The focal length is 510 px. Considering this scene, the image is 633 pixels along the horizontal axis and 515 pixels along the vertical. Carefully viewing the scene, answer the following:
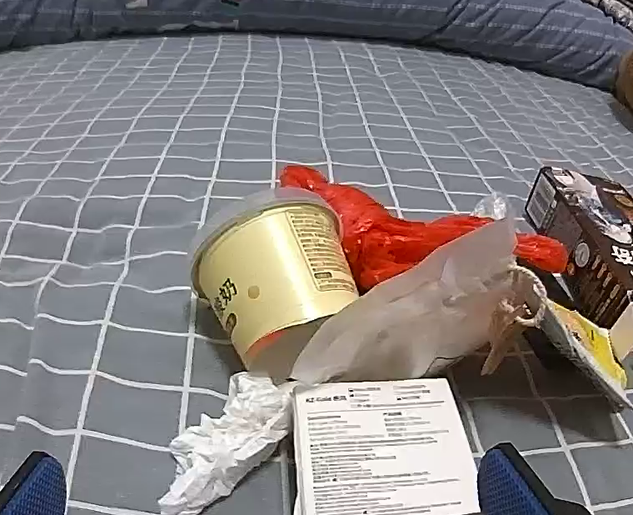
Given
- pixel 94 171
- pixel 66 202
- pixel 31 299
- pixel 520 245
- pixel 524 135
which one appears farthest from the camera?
pixel 524 135

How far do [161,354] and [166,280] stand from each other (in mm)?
61

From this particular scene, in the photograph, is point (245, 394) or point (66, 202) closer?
point (245, 394)

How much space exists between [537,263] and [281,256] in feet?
0.441

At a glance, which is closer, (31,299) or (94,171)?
(31,299)

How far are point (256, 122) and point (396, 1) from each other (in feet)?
1.510

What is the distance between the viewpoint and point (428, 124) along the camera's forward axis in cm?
58.0

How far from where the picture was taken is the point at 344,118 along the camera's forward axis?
56.9 cm

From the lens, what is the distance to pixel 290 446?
22.8 cm

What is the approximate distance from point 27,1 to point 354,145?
69.2 centimetres

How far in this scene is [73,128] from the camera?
0.503m

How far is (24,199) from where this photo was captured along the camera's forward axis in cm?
37.2

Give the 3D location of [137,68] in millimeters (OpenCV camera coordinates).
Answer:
(-255, -285, 689)

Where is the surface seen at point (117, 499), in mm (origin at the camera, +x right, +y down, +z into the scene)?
(-84, 102, 188)

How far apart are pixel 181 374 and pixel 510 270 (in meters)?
0.167

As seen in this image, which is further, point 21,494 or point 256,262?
point 256,262

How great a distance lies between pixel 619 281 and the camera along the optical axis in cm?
29.0

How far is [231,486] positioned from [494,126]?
22.00 inches

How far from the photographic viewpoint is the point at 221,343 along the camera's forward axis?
27.3 centimetres

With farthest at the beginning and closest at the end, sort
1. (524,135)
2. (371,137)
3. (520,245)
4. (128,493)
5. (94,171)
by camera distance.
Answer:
(524,135) → (371,137) → (94,171) → (520,245) → (128,493)

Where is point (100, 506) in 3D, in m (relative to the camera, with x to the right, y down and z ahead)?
(-0.090, 0.104, 0.184)

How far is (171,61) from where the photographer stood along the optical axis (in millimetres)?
721

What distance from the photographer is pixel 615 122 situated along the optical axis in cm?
74.0
